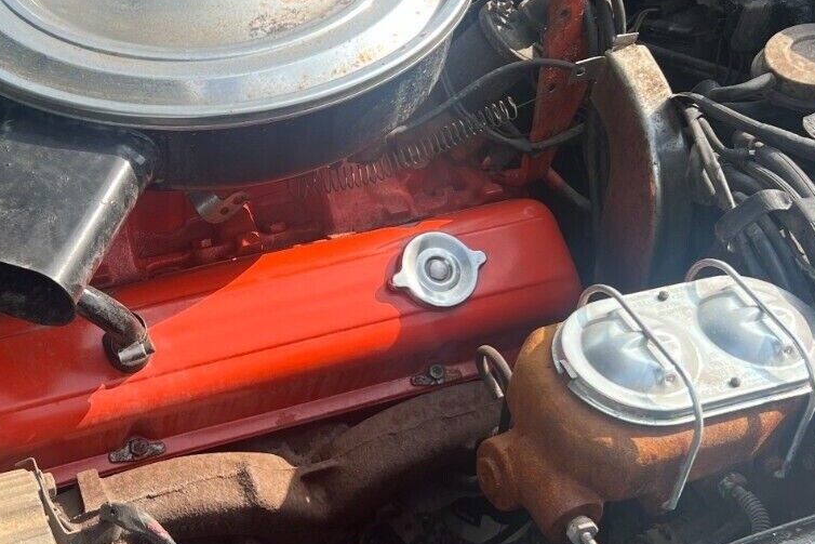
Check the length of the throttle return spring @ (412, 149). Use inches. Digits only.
6.2

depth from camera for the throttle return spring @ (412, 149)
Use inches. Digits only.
42.7

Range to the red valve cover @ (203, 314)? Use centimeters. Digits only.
100.0

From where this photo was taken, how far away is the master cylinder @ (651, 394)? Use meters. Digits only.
0.876

